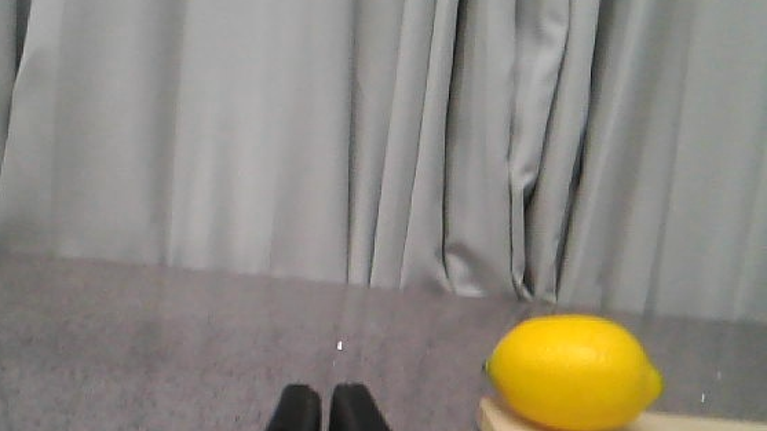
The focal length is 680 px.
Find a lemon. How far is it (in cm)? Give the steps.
Pixel: (574, 371)
Endpoints: (517, 413), (632, 333)
Size in pixels = √((632 − 517)² + (413 − 333)²) = 140 px
Physical size ≈ 7.5 cm
Distance from the camera = focal length × physical size ÷ size in pixels = 680 × 7.5 ÷ 140 = 36.4 cm
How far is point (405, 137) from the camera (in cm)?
69.4
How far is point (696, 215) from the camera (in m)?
0.768
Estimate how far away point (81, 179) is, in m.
0.692
